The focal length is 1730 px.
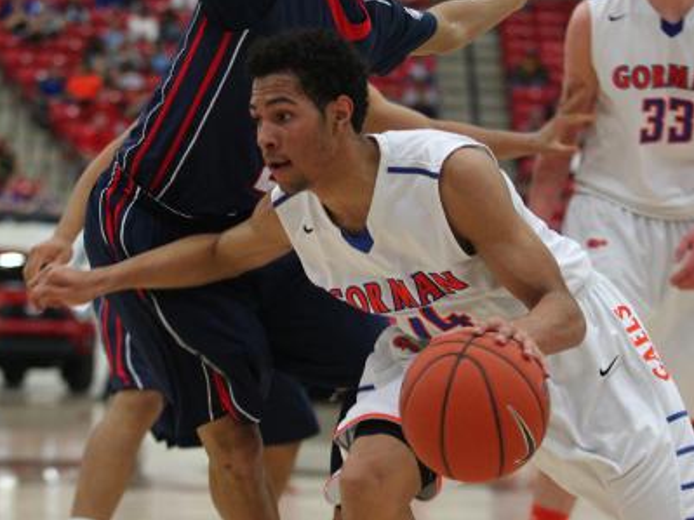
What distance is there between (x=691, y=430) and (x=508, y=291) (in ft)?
2.12

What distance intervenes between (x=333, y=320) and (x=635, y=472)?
1081 millimetres

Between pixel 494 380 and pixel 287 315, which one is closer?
pixel 494 380

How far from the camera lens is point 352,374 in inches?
189

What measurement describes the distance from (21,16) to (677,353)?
23.5 m

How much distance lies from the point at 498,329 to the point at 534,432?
0.77 feet

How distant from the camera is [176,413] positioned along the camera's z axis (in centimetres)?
480

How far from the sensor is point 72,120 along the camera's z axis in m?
25.4

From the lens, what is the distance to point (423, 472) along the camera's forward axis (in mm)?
3969

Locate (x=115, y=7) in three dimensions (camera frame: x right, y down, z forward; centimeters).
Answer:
(-392, -427, 2913)

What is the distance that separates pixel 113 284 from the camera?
436cm

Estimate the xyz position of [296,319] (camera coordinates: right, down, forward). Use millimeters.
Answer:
(-139, 163, 4773)

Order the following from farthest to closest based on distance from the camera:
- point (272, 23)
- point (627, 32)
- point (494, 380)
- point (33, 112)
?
point (33, 112) → point (627, 32) → point (272, 23) → point (494, 380)

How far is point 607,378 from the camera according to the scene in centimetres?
406

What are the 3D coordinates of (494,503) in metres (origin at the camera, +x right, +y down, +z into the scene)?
(0.73, 1.20, 8.53)

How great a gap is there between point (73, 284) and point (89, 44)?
23.9m

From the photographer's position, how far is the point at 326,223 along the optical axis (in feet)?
13.0

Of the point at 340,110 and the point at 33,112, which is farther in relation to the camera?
the point at 33,112

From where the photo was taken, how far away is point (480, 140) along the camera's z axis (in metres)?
5.02

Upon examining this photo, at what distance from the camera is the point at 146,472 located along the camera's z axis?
9.76 meters

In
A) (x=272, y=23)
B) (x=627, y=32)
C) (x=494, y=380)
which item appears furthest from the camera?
(x=627, y=32)

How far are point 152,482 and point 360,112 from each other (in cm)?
550

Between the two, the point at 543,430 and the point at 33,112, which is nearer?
the point at 543,430
